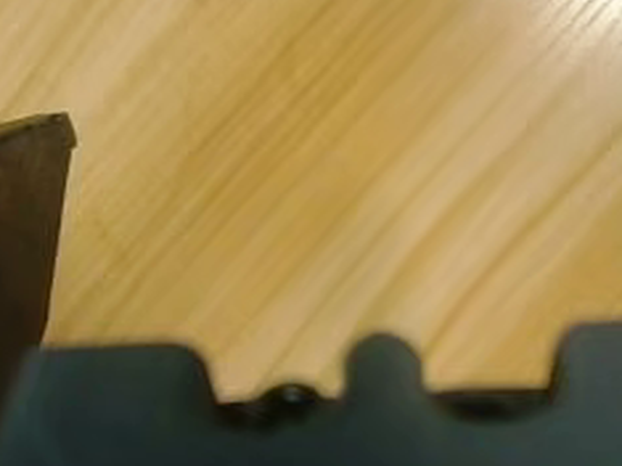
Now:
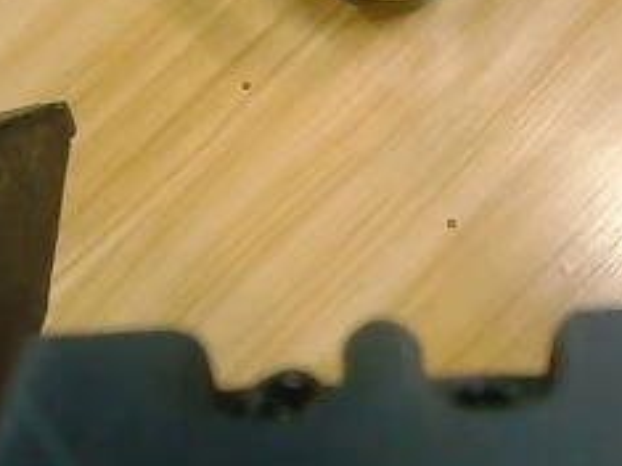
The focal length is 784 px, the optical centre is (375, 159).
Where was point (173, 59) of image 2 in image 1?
out of view
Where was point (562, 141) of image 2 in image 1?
out of view
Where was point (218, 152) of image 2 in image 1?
out of view
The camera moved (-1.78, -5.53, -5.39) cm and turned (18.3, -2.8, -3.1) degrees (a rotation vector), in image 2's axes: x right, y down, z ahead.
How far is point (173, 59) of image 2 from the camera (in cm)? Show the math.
Same point in image 1: out of view, so can't triangulate
Depth by eye ~ 31.1 cm
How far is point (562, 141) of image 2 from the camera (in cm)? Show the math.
Same point in image 1: out of view, so can't triangulate
Depth by eye ~ 29.9 cm
